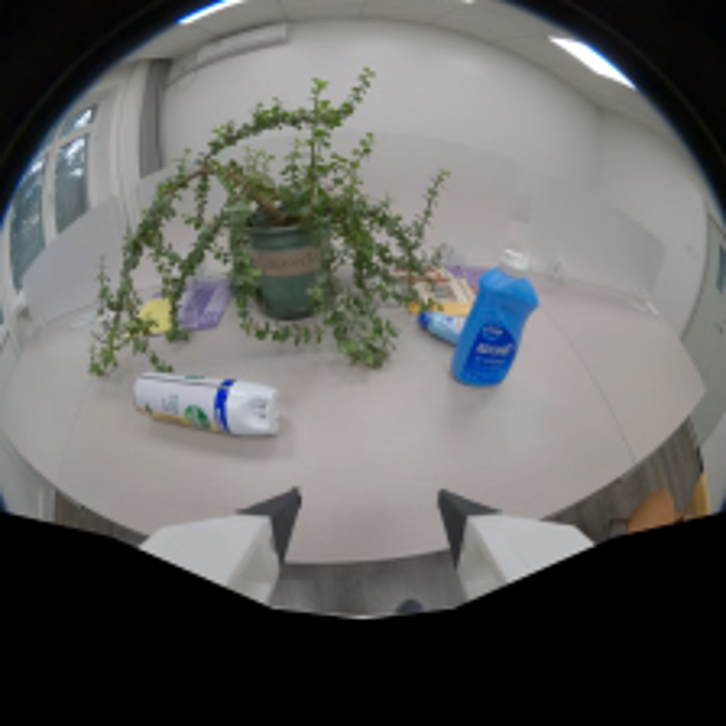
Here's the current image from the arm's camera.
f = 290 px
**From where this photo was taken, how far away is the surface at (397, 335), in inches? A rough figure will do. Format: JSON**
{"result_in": 16}

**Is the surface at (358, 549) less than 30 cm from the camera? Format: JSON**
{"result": true}

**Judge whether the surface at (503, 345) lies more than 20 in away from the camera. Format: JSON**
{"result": false}

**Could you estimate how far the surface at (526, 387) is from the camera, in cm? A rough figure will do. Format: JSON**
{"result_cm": 38}

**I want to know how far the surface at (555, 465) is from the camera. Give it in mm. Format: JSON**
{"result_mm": 291}

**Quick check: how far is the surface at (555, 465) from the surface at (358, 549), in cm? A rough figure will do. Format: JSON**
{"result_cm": 27}

